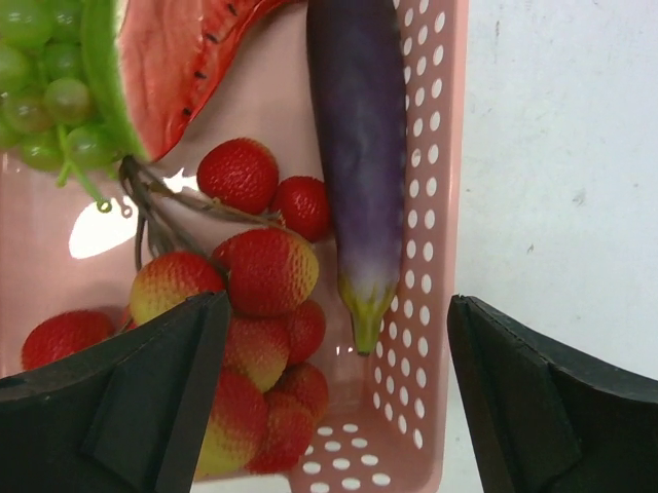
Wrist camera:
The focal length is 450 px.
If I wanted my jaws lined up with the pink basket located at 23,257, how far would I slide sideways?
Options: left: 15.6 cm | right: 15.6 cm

left: 15.6 cm

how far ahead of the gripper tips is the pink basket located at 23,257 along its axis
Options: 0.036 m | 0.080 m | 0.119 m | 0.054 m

0.054 m

